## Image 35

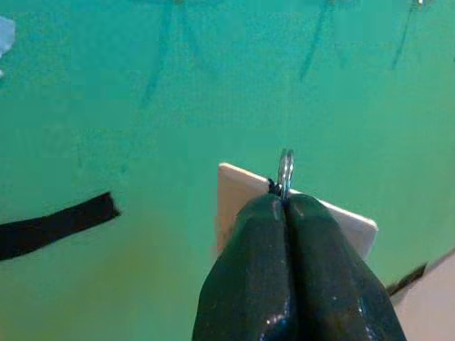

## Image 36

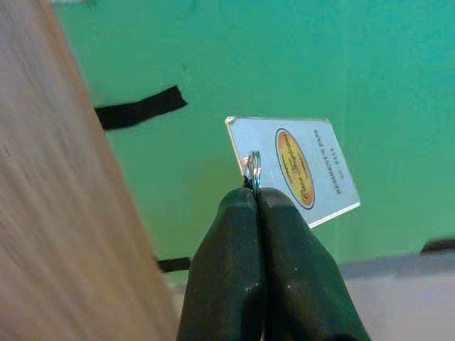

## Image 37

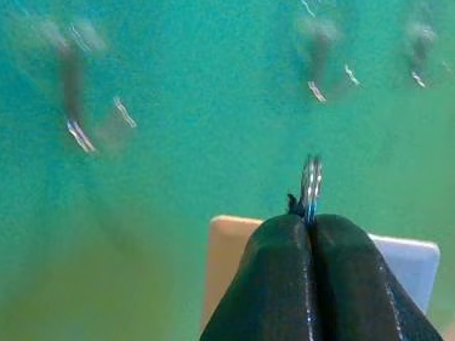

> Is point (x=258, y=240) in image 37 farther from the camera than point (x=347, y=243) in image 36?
No
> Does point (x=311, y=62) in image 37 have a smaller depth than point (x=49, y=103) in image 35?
No
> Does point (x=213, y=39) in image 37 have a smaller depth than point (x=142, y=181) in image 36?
Yes
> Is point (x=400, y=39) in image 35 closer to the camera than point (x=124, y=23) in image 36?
No
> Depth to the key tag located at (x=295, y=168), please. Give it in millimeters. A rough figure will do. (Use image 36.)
140
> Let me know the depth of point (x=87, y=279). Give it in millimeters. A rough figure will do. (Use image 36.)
530
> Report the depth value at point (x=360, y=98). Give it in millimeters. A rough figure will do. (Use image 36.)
202
